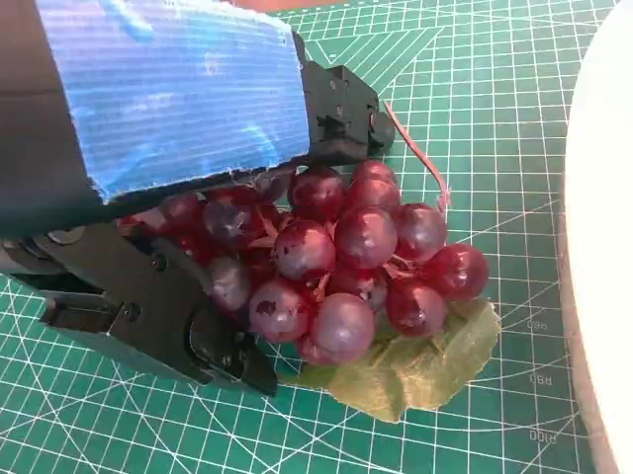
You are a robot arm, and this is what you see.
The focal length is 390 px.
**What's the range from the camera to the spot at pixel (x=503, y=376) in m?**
0.125

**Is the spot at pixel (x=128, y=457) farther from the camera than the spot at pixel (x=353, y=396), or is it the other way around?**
spot at pixel (x=128, y=457)

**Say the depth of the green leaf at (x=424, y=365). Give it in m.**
0.117

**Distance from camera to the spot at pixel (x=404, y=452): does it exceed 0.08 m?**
yes

